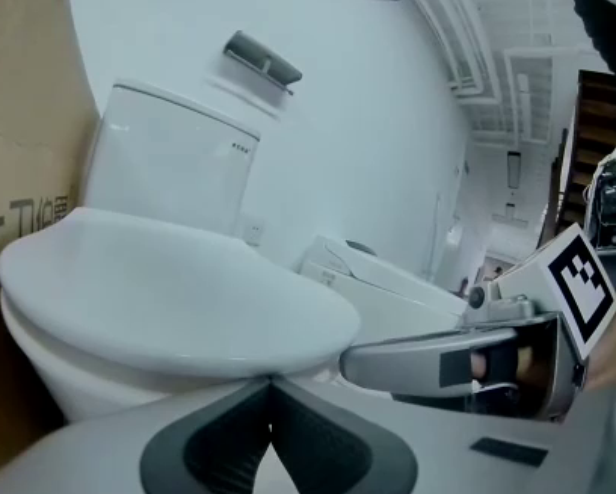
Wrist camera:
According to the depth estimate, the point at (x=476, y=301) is 16.2 cm from the camera.
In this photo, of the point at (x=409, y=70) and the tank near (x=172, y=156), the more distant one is the point at (x=409, y=70).
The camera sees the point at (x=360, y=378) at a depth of 12.7 cm.
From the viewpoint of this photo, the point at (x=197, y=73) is 59.1 cm away.
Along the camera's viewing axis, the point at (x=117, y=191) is 34.8 cm out.
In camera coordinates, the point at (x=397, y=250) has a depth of 176.4 cm.
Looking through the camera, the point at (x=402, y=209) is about 167.3 cm away.
